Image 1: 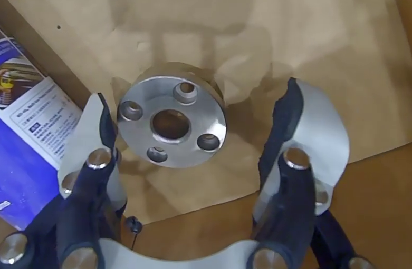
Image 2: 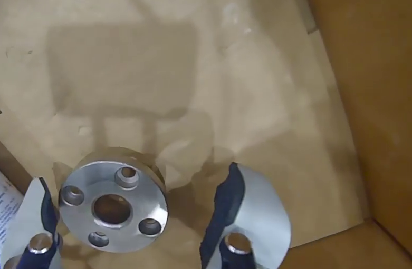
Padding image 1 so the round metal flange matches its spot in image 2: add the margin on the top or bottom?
Top.
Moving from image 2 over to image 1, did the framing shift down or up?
Down.
